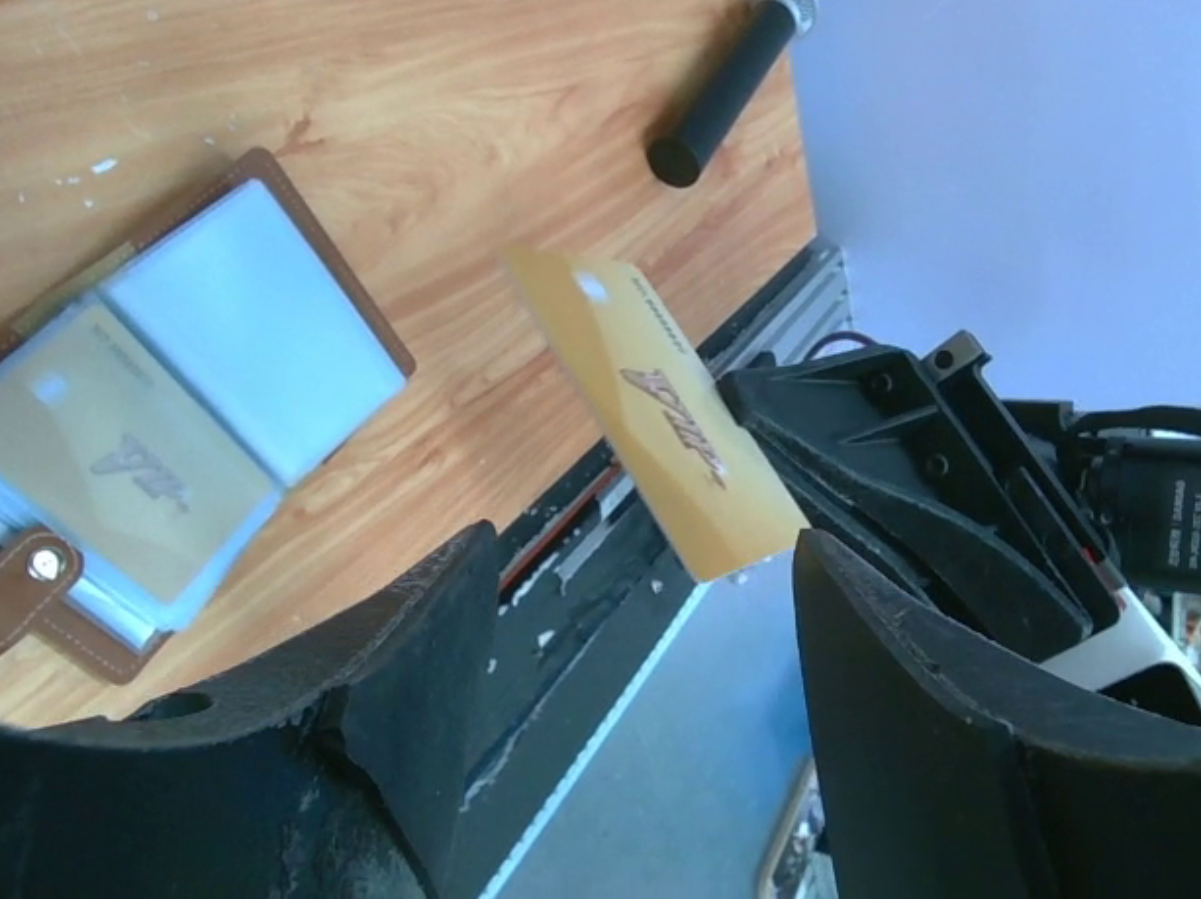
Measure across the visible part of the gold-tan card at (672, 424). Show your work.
Real size ≈ 7.9 cm
Opposite edges: (568, 257), (757, 561)
Size in pixels = √((757 - 568)² + (561 - 257)²) = 358 px
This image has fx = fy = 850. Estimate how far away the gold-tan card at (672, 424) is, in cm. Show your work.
Depth = focal length × real size / size in pixels = 850 × 7.9 / 358 = 18.8 cm
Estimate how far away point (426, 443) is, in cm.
38.4
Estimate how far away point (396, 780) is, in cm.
8.6
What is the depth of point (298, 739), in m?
0.063
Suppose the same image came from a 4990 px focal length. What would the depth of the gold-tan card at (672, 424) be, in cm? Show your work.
Depth = focal length × real size / size in pixels = 4990 × 7.9 / 358 = 110.1 cm
